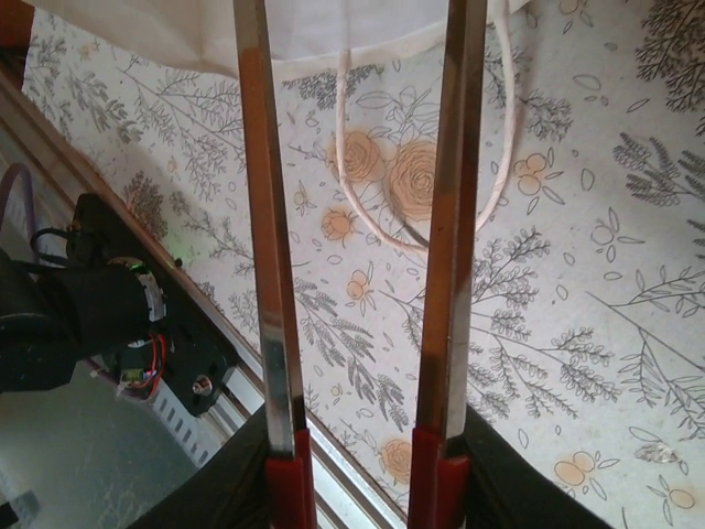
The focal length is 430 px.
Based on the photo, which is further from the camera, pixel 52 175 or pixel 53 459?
pixel 53 459

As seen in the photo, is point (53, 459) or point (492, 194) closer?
point (492, 194)

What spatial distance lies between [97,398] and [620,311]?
17.29 inches

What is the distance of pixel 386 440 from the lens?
0.251 m

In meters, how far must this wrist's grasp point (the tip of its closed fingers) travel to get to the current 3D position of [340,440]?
0.188

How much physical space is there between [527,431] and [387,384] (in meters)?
0.076

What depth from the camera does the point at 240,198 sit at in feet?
0.911

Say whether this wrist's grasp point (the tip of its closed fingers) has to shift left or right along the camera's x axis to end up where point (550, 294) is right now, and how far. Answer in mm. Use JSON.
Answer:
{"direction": "right", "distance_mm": 86}

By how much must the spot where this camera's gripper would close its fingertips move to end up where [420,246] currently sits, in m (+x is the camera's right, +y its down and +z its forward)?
(0.032, -0.043, 0.124)

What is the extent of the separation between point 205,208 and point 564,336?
0.235 meters

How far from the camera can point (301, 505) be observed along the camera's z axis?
0.227 ft

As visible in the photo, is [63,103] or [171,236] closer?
[171,236]

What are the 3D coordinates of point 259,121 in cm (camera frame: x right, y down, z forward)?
(-1.6, -2.4, 7.1)

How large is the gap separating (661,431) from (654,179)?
0.104 m

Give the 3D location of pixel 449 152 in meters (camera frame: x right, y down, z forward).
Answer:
(0.016, -0.019, 0.069)

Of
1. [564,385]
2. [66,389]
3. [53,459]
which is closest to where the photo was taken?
[564,385]

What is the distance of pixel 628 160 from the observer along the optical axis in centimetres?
16.8

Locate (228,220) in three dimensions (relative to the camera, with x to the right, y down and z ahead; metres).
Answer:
(-0.084, -0.032, 0.287)

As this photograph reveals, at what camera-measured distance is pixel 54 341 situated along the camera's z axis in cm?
23.6

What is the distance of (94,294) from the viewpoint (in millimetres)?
277

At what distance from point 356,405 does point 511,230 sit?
13.7 centimetres

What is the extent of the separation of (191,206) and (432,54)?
0.192 m

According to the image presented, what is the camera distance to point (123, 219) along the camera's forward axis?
339 mm

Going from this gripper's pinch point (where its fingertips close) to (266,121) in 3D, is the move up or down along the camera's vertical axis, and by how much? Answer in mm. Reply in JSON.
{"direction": "up", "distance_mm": 56}

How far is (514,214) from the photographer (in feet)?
0.635

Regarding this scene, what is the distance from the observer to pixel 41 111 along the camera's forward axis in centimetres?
38.6

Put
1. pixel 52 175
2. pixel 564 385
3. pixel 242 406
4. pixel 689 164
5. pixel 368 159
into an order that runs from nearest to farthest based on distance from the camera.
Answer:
pixel 689 164 → pixel 564 385 → pixel 368 159 → pixel 242 406 → pixel 52 175
